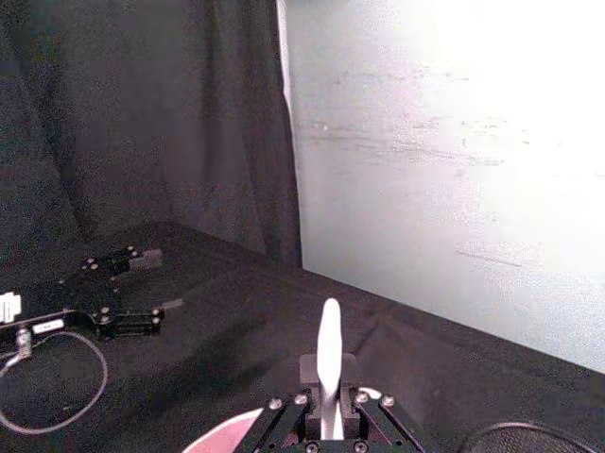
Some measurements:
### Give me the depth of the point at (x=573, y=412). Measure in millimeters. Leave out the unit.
341

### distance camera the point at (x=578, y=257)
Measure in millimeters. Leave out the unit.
618

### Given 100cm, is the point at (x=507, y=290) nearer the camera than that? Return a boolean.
true

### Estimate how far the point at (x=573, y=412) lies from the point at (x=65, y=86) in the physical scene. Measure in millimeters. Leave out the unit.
853

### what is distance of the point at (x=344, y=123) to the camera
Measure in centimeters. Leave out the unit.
81.3

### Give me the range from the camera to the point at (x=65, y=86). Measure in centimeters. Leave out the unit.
65.5

